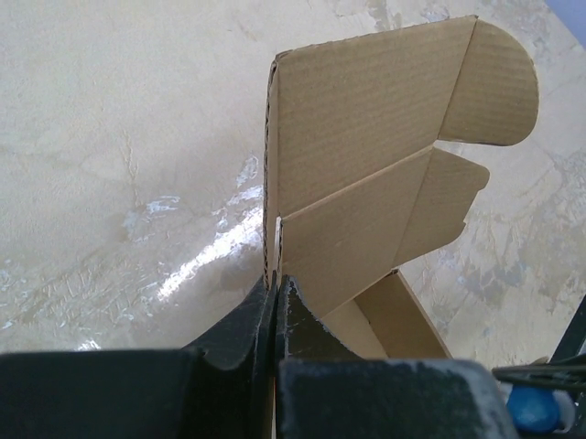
farther item, the spot at pixel (315,33) vs the spot at pixel (540,405): The spot at pixel (315,33).
which nearer the spot at pixel (258,71) or the spot at pixel (271,160): The spot at pixel (271,160).
sensor-to-spot at pixel (513,223) distance: 38.2 centimetres.
the spot at pixel (186,95) distance from lens: 30.2 centimetres.
lens-to-spot at pixel (257,230) distance: 29.0 centimetres.
dist the spot at pixel (315,33) to the spot at pixel (540,405): 35.9 centimetres.
